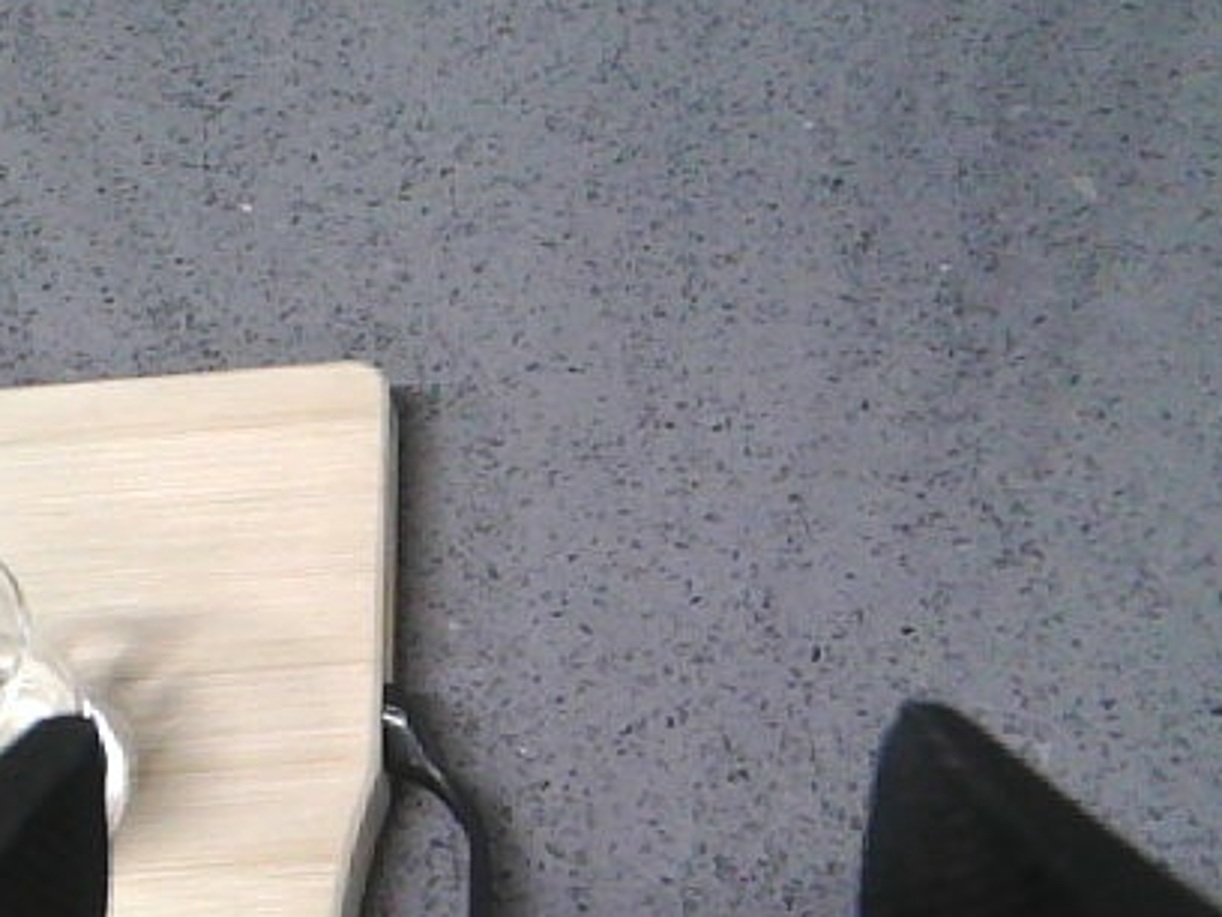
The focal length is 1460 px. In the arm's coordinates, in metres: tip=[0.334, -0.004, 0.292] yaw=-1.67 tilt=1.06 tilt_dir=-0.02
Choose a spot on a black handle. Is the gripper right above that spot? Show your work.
Black handle: at (408, 759)
Where the gripper would land: below the image
Offset right in the image ~ -0.042 m
Offset up in the image ~ 0.082 m
Image right, in the arm's axes = (cos(yaw), sin(yaw)) = (cos(-1.67), sin(-1.67)) = (-0.099, -0.995)
Image up, in the arm's axes = (-sin(yaw), cos(yaw)) = (0.995, -0.099)
Move = offset right * image right + offset up * image up = -0.042 * (-0.099, -0.995) + 0.082 * (0.995, -0.099) = (0.086, 0.034) m
New position = tip + move = (0.334, -0.004) + (0.086, 0.034) = (0.420, 0.030) m
Length of the move = sqrt(0.086**2 + 0.034**2) = 0.092 m
Lined up (within 0.02 m)? 0.092 >= 0.02, so no
